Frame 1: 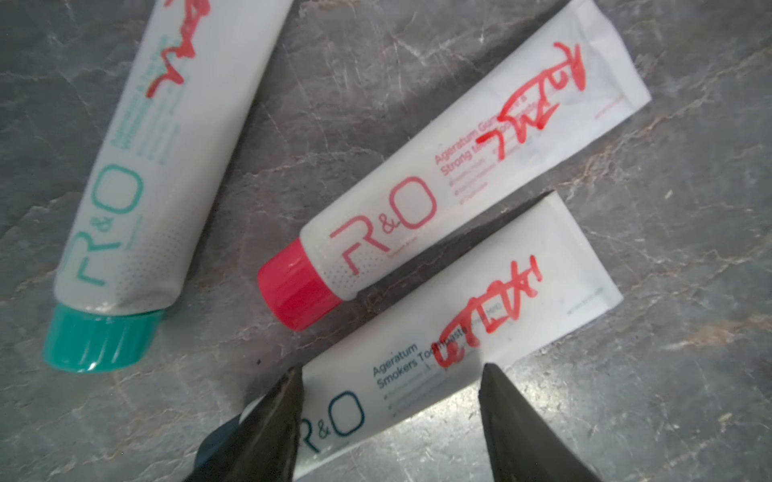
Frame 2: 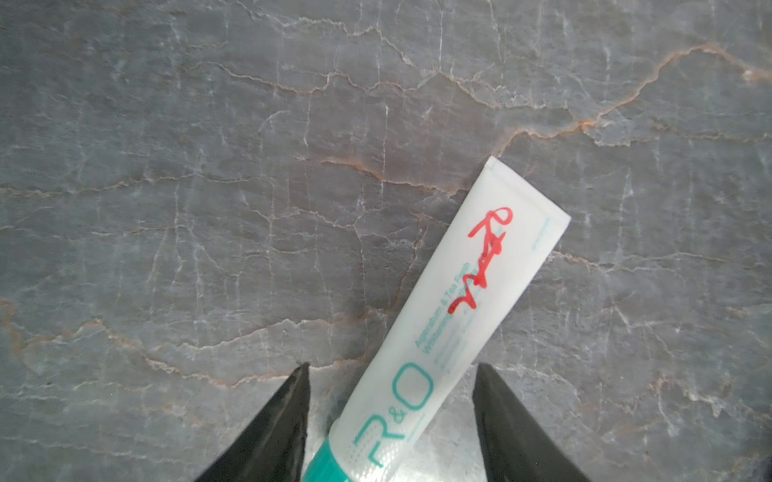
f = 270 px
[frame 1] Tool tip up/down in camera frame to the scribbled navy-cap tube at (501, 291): up
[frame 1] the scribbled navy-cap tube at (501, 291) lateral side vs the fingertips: right
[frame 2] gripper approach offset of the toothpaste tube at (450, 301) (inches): 1
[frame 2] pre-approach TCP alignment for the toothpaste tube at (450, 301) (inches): 1 to the right; 1 up
